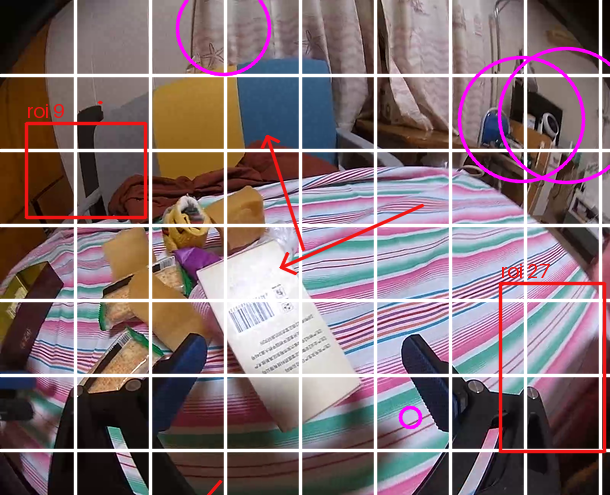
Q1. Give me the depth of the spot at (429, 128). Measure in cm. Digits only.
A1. 85.9

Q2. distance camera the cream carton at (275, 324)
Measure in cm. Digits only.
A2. 11.3

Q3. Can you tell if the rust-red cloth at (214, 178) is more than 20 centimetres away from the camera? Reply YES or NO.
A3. YES

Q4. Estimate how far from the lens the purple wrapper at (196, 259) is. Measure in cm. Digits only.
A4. 20.4

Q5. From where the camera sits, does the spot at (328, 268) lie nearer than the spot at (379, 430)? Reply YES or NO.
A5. NO

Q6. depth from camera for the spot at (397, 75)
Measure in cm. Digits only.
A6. 72.8

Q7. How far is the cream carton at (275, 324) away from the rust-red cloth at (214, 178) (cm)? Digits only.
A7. 34.8

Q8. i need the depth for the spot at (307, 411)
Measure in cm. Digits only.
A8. 9.9

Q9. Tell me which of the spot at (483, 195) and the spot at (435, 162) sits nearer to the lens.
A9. spot at (483, 195)

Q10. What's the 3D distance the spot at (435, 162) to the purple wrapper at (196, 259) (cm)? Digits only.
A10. 95.4

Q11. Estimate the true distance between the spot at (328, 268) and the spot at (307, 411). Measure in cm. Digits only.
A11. 15.9

